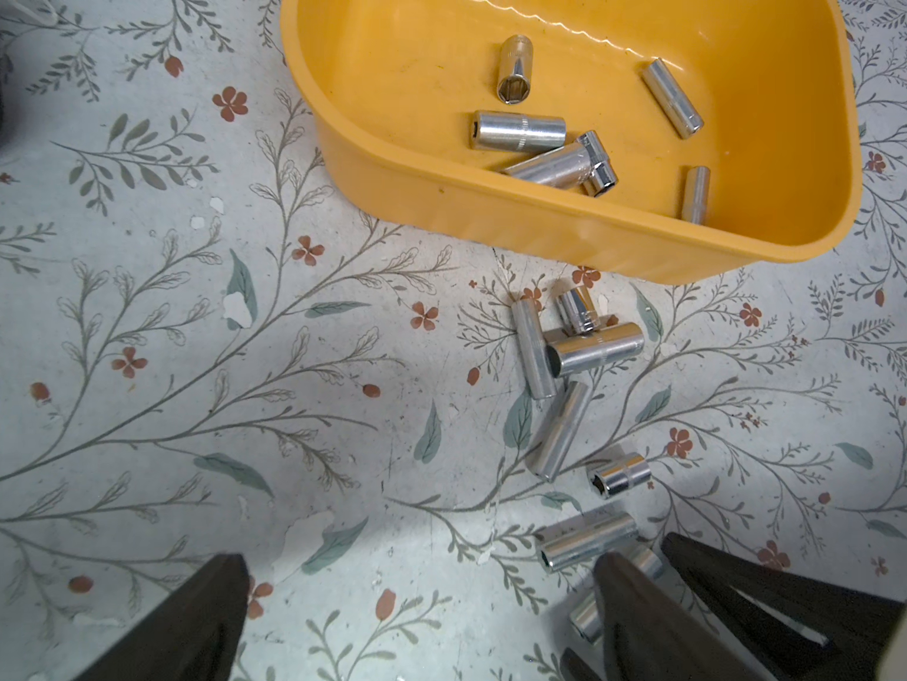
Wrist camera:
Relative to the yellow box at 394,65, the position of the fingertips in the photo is lower.
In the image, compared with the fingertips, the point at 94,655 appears lower.
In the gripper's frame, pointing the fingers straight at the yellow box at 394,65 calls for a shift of 1.9 centimeters to the left and 11.9 centimeters up.
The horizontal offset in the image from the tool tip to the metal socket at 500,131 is 3.5 centimeters to the right.
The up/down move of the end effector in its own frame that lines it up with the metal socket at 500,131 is 9.0 centimeters up.
